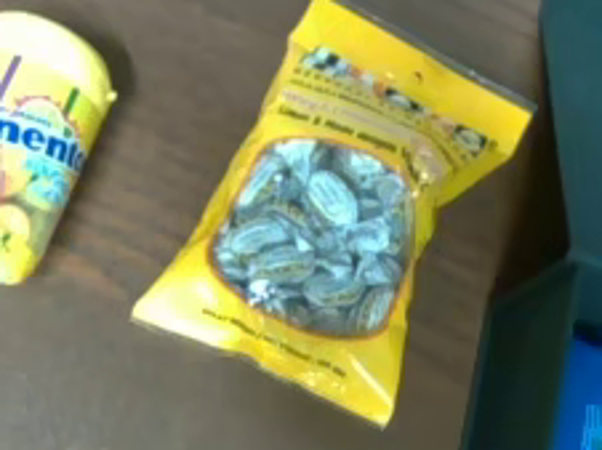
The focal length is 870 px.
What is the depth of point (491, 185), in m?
0.42
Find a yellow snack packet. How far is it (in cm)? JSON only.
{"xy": [382, 131], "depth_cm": 36.5}
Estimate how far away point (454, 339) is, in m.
0.40
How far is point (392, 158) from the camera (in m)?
0.36
